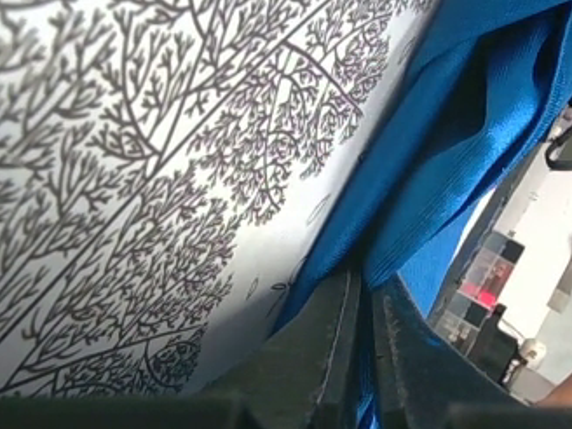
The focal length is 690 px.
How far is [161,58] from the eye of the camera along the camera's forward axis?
64 mm

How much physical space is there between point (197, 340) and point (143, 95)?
0.051 metres

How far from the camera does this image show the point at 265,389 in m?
0.081

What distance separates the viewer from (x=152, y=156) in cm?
7.1

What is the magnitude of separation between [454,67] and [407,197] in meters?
0.026

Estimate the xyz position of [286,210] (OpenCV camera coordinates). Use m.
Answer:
(0.000, -0.001, 0.110)

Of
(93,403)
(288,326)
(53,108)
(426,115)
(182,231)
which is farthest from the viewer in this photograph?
(426,115)

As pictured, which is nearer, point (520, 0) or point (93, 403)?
point (93, 403)

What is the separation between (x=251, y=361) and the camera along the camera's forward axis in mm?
91

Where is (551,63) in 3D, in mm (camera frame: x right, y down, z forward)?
(51, -29, 125)

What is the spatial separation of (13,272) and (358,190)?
7.8 cm

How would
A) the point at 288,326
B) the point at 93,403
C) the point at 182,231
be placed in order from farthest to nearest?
the point at 288,326 > the point at 182,231 > the point at 93,403

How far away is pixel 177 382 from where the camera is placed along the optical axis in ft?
0.353

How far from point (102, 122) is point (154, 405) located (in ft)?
0.110

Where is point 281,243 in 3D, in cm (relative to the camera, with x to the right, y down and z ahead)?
(0.0, 0.5, 11.6)

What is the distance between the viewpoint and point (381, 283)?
0.127 meters

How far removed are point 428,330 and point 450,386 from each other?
0.022m

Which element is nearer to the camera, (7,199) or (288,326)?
(7,199)

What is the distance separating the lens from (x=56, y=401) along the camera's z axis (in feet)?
0.115

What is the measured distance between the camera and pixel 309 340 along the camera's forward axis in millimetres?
98

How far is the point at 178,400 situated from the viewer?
0.113 feet
